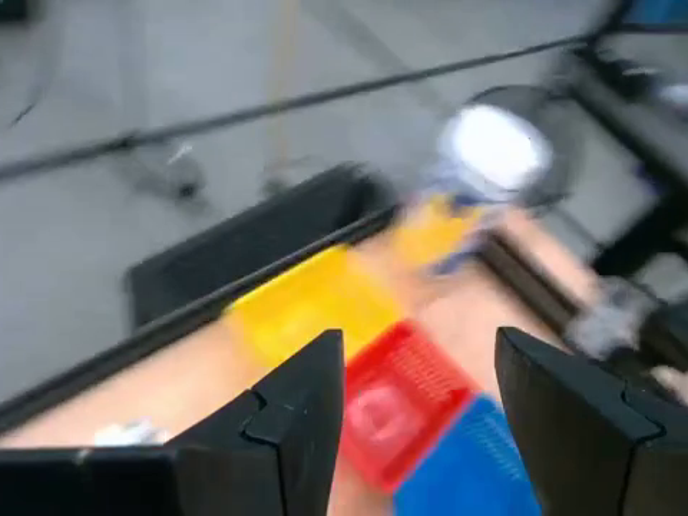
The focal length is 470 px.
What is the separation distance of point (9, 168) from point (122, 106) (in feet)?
1.67

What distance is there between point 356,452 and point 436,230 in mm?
266

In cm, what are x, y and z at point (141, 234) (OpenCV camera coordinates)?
(-65.6, -7.6, 154.9)

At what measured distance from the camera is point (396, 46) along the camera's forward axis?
2992 millimetres

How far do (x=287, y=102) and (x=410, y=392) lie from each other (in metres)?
1.99

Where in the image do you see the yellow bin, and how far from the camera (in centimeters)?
[306, 303], 53.6 centimeters

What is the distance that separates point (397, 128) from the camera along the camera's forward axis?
7.943 ft

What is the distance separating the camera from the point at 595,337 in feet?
2.06

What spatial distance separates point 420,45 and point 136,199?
228.7cm

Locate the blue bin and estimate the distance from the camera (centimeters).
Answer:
(478, 459), 48.2 centimeters

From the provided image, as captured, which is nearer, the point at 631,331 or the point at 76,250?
the point at 631,331

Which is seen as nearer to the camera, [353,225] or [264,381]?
[264,381]

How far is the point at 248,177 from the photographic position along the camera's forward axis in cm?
187.8

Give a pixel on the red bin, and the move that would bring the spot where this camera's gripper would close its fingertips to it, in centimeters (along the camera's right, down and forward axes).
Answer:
(392, 394), offset (3.7, 13.1, 40.1)

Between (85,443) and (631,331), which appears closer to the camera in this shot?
(85,443)

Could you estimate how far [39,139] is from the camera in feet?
5.53

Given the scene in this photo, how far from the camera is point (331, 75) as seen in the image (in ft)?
8.33

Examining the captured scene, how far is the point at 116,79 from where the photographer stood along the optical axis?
2005mm

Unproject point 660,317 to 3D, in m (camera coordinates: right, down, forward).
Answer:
(0.394, 0.074, 0.550)

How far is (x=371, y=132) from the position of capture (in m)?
2.33
